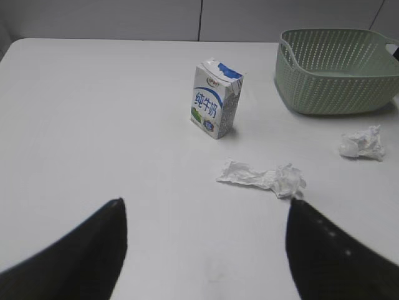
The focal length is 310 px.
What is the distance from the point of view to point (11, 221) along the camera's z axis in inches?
13.55

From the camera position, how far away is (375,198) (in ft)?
1.31

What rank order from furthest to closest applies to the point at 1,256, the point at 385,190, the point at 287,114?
the point at 287,114 > the point at 385,190 > the point at 1,256

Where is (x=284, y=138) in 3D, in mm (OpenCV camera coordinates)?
(130, -1, 471)

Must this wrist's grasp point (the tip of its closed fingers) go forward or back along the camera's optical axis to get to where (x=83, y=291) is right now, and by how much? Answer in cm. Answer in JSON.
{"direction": "back", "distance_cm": 3.9}

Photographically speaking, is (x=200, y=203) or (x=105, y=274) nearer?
(x=105, y=274)

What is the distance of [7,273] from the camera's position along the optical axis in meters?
0.07

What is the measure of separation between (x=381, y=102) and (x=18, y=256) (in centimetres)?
54.9

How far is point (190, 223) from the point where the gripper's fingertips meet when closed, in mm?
245

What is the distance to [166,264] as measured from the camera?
321 millimetres

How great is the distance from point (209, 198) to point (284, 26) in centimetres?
48.0

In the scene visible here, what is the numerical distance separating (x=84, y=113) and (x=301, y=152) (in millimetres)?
337

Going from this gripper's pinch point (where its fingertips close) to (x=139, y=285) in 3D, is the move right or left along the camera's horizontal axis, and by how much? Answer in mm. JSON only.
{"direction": "left", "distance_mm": 62}

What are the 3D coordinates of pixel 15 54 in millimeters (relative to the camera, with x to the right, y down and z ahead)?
(-350, -161, 588)

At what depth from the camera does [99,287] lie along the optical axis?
3.67 inches

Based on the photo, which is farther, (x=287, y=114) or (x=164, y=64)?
(x=164, y=64)

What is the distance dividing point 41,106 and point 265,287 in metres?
0.41

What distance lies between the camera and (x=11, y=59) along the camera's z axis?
0.57 m

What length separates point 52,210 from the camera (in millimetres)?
358

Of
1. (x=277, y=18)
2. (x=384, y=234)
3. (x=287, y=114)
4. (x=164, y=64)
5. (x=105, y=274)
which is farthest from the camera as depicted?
(x=277, y=18)

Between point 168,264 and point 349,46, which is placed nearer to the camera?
point 168,264

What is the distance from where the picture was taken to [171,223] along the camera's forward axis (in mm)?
355

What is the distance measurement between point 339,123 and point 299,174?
189mm

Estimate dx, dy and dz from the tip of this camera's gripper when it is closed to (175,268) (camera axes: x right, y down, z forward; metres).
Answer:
(-0.027, 0.101, 0.198)

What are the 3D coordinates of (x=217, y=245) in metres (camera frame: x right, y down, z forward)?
(0.020, 0.117, 0.339)

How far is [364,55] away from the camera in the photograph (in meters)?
0.60

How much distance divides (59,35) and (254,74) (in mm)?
407
